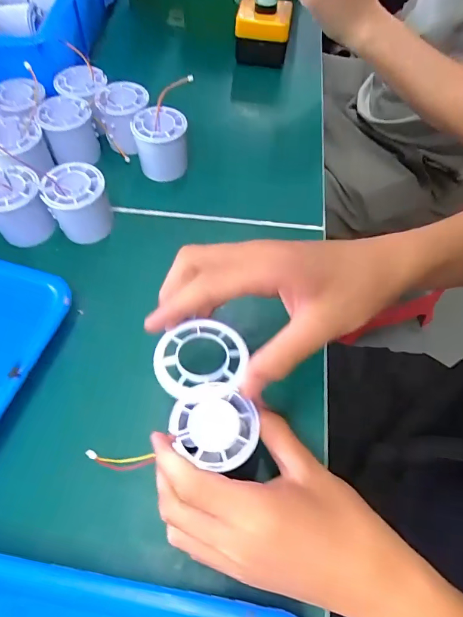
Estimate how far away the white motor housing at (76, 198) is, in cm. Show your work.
Opposite edges: (78, 162), (78, 244)
Real size ~ 7.7 cm
Apparent size = 244 - 162 = 82 px
Focal length ~ 400 px
Depth = focal length * real size / apparent size = 400 * 7.7 / 82 = 37.6 cm
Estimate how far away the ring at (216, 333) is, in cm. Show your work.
Opposite edges: (152, 359), (249, 359)
Real size ~ 5.9 cm
Apparent size = 249 - 152 = 97 px
Depth = focal length * real size / apparent size = 400 * 5.9 / 97 = 24.3 cm
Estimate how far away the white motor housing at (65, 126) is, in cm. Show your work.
Opposite edges: (60, 95), (60, 164)
Real size ~ 7.4 cm
Apparent size = 164 - 95 = 69 px
Depth = focal length * real size / apparent size = 400 * 7.4 / 69 = 42.9 cm
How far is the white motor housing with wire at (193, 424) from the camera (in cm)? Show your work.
Opposite edges: (112, 469), (250, 401)
Real size ~ 9.8 cm
Apparent size = sqrt((250 - 112)**2 + (469 - 401)**2) = 154 px
Depth = focal length * real size / apparent size = 400 * 9.8 / 154 = 25.5 cm
